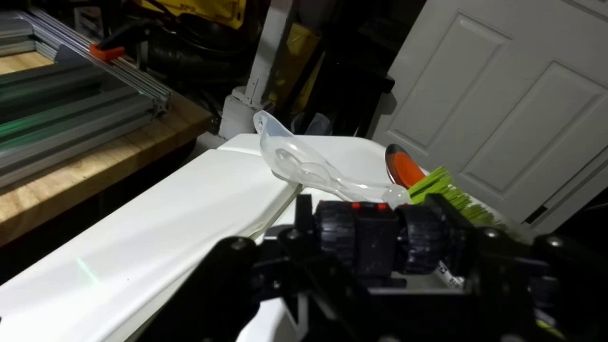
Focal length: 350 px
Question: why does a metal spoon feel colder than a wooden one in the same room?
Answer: metal conducts heat away from your hand faster than wood does.

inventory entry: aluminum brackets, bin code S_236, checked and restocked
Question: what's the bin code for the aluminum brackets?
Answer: S_236

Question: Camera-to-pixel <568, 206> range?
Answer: Approx. 125 centimeters

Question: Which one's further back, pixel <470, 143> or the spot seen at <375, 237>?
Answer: Pixel <470, 143>

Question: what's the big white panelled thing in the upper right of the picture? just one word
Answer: door

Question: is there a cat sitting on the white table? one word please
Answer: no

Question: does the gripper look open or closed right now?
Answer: closed, or nearly so

